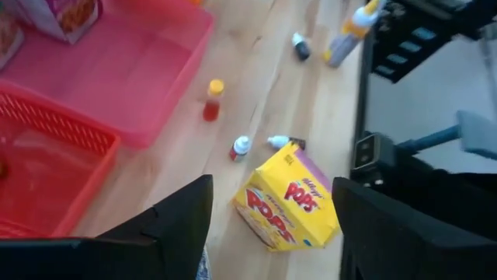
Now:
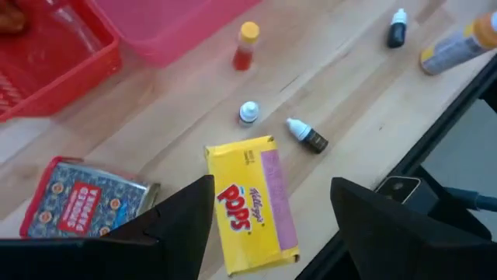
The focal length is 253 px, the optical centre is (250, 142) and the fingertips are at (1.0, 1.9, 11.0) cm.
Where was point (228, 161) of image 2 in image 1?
[278, 169]
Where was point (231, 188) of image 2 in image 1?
[290, 186]
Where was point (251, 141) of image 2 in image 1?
[281, 151]
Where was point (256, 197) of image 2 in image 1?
[309, 182]
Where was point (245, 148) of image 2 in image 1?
[282, 155]
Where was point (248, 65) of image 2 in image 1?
[218, 114]
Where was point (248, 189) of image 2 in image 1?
[301, 180]
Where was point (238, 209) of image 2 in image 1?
[303, 197]
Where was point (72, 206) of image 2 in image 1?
out of view
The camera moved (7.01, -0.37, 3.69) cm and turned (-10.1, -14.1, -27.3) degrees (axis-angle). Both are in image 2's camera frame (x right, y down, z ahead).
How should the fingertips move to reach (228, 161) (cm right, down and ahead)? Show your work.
Match in image 1: (278, 169)
Lens distortion: small
With the camera's turn undone = (278, 169) rotated by (10.1, 14.1, 27.3) degrees = (335, 151)
Shift in x = 335 - 228 = 107 px
Pixels from centre = 335 - 250 = 85 px
Depth = (focal length * move right - pixels from centre * move ahead) / shift = (253 * 7.01 - 85 * 3.69) / 107 = (1773.53 - 313.65) / 107 = 1459.88 / 107 = 13.6 cm
Right of the camera = (x - centre x) * depth / focal length = (228 - 250) * 13.6 / 253 = -1.2 cm
Down from the camera = (y - centre y) * depth / focal length = (161 - 142) * 13.6 / 253 = 1.0 cm
Offset = (right, down, depth) - fingertips = (-1.2, 1.0, 13.6) - (1.0, 1.9, 11.0) = (-2.2, -0.9, 2.6) cm
Between the fingers? no
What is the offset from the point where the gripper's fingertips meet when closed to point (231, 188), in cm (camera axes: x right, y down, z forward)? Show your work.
Match in image 1: (290, 186)
Lens distortion: small
With the camera's turn undone = (290, 186) rotated by (10.1, 14.1, 27.3) degrees = (338, 173)
Shift in x = 338 - 231 = 107 px
Pixels from centre = 338 - 250 = 88 px
Depth = (focal length * move right - pixels from centre * move ahead) / shift = (253 * 7.01 - 88 * 3.69) / 107 = (1773.53 - 324.72) / 107 = 1448.81 / 107 = 13.5 cm
Right of the camera = (x - centre x) * depth / focal length = (231 - 250) * 13.5 / 253 = -1.0 cm
Down from the camera = (y - centre y) * depth / focal length = (188 - 142) * 13.5 / 253 = 2.5 cm
Offset = (right, down, depth) - fingertips = (-1.0, 2.5, 13.5) - (1.0, 1.9, 11.0) = (-2.0, 0.6, 2.5) cm
Between the fingers? no
